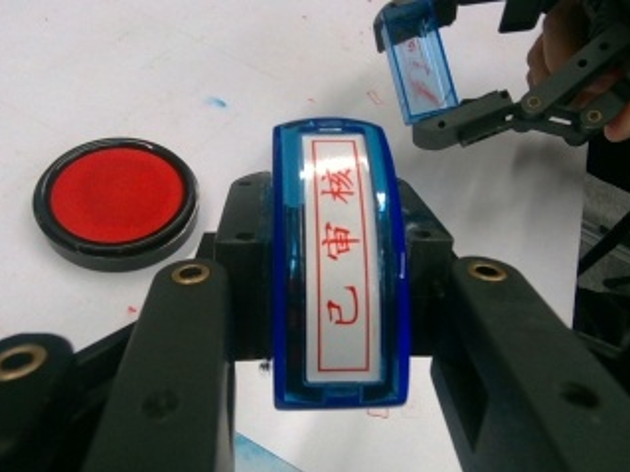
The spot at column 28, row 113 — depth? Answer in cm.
~21.5 cm
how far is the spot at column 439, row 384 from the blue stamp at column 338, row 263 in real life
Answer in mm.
~31 mm
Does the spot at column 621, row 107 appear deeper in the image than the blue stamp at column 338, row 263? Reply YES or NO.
YES
